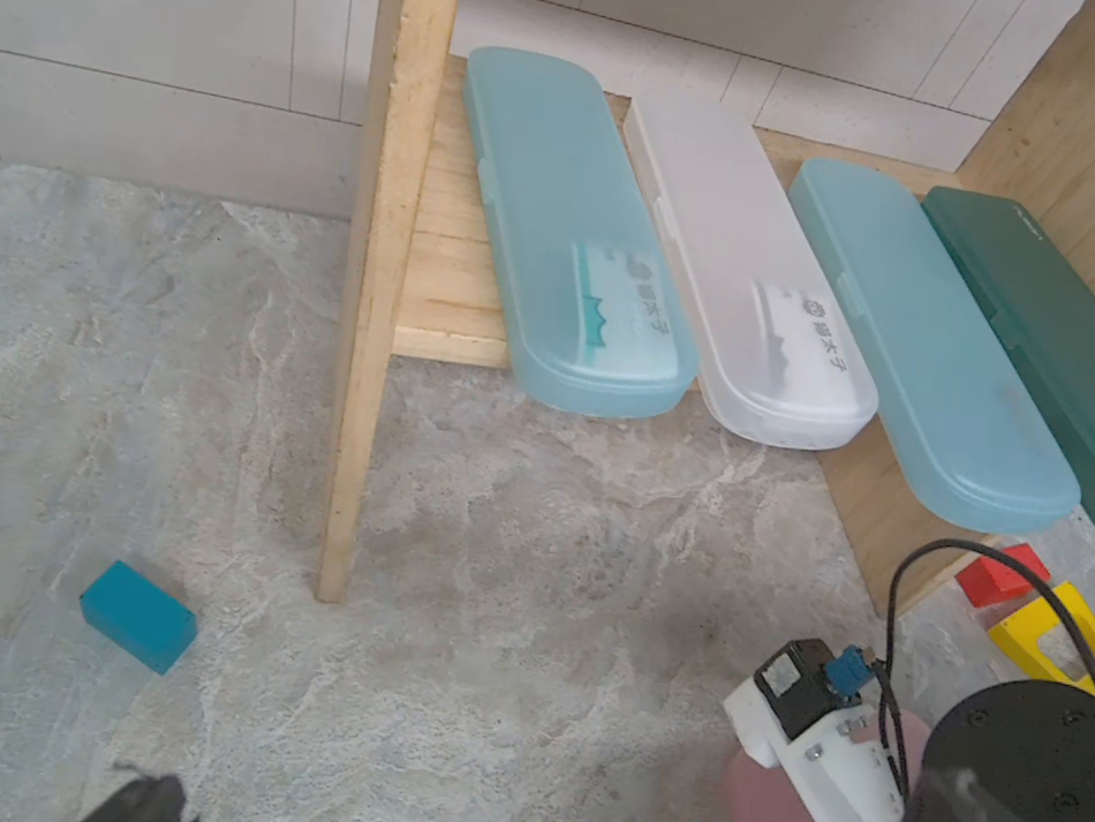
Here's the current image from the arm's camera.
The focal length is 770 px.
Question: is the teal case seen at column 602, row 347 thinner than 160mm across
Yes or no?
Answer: yes

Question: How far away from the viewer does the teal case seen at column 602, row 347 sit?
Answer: 281mm

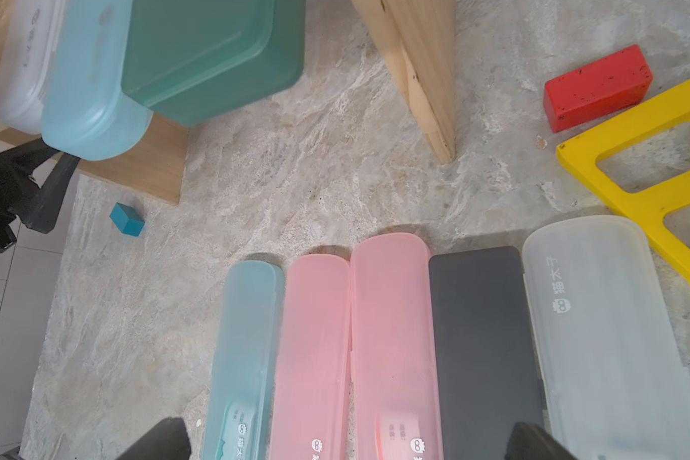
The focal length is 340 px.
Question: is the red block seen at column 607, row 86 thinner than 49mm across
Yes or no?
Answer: yes

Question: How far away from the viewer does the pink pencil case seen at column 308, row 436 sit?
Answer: 317mm

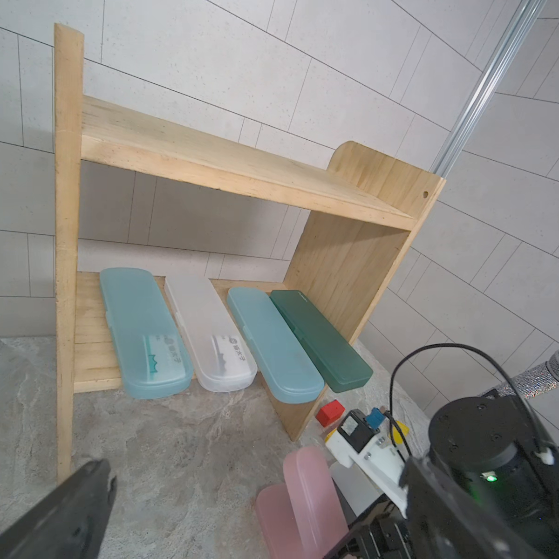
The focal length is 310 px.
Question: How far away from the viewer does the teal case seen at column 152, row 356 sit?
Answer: 337mm

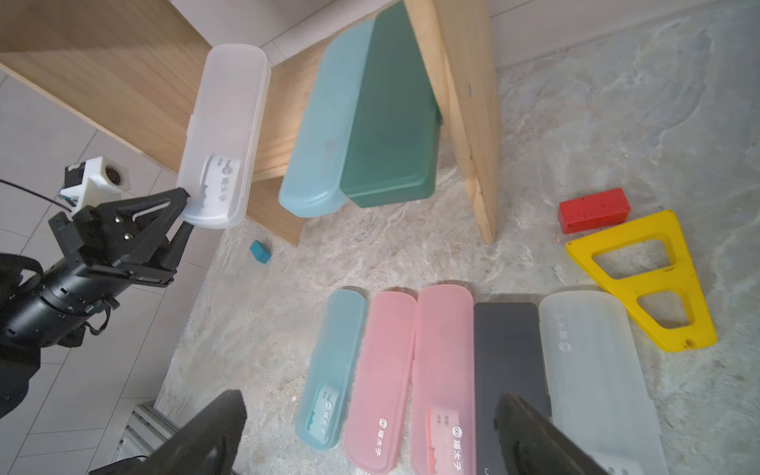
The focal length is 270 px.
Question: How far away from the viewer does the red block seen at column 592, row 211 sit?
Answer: 304mm

